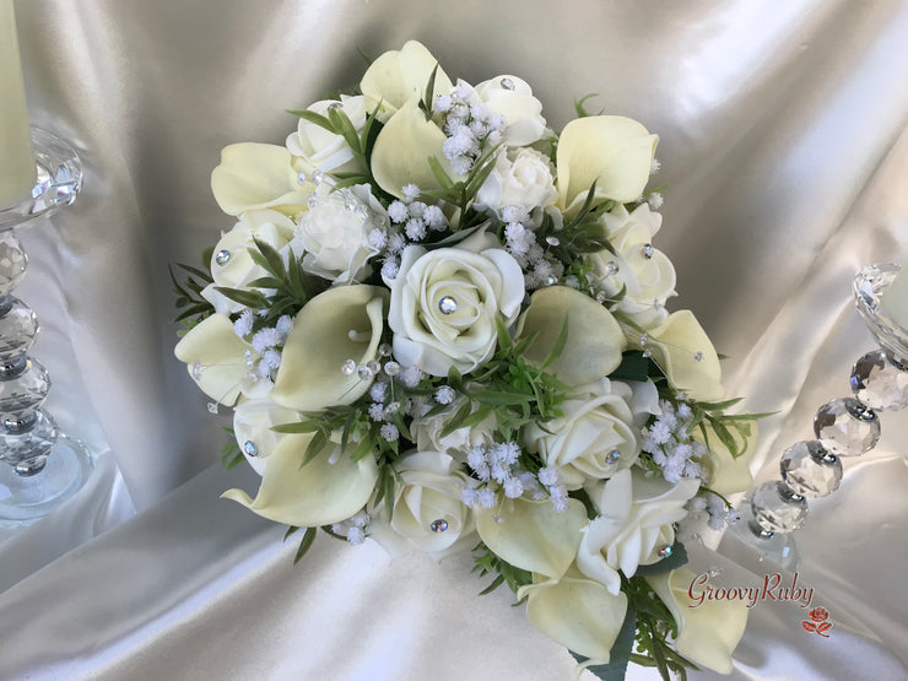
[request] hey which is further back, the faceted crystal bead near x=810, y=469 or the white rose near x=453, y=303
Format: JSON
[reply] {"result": "faceted crystal bead"}
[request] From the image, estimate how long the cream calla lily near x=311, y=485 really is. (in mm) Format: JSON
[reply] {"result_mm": 81}
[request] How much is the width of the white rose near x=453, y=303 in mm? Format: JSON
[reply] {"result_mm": 74}
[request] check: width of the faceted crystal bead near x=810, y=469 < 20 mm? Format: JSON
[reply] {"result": false}
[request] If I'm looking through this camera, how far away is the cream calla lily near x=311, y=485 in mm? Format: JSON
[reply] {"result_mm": 519}
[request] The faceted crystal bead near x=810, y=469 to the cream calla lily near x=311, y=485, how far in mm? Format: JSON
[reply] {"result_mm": 373}
